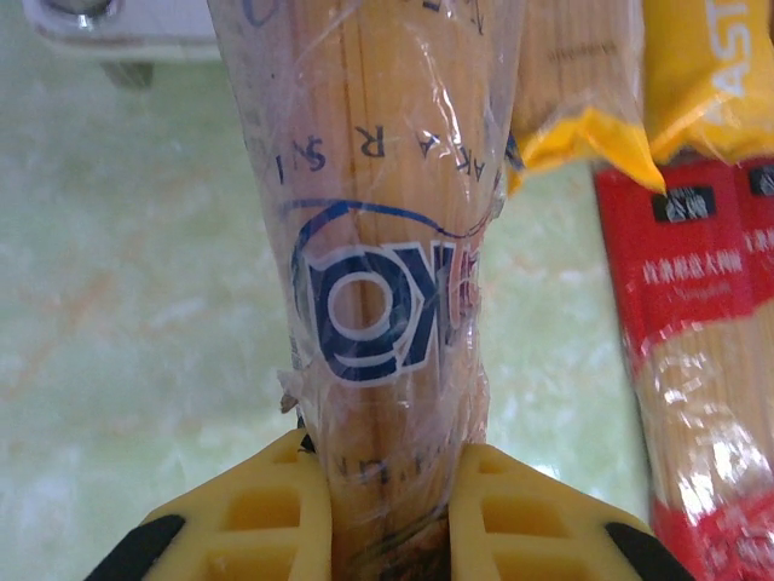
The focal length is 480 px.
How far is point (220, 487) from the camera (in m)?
0.071
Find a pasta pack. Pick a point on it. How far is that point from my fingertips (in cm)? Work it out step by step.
Where the fingertips would meet: at (392, 438), depth ≈ 9.5 cm
Pasta pack: at (681, 271), depth ≈ 28.7 cm
Forward = object depth - fingertip depth = 28.7 - 9.5 = 19.2 cm
Right of the fingertips ≈ 17.8 cm
Down from the fingertips ≈ -4.1 cm
Distance = √(forward² + right² + down²) = √(19.2² + 17.8² + (-4.1)²) = 26.5 cm
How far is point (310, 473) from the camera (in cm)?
7.5
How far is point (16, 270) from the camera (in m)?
0.230
